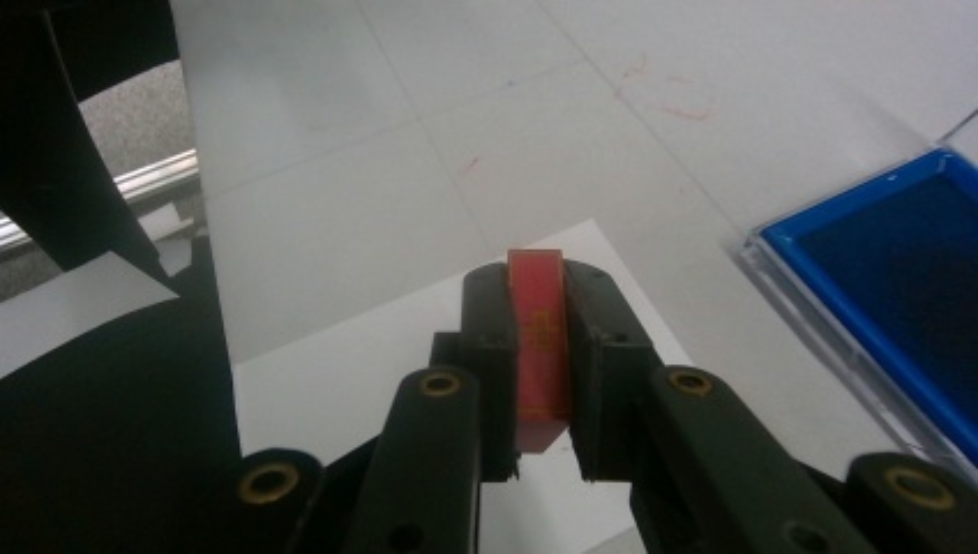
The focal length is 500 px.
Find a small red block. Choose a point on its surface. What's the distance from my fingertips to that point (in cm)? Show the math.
Where the fingertips would meet: at (527, 315), depth ≈ 11.2 cm
Small red block: at (538, 335), depth ≈ 9.6 cm
Ahead = object depth - fingertip depth = 9.6 - 11.2 = -1.6 cm
Right of the fingertips ≈ 0.1 cm
Down from the fingertips ≈ 0.3 cm
Distance = sqrt(ahead^2 + right^2 + down^2) = sqrt((-1.6)^2 + 0.1^2 + 0.3^2) = 1.6 cm
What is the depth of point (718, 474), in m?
0.054
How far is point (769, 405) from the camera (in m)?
0.161
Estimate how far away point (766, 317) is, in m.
0.176
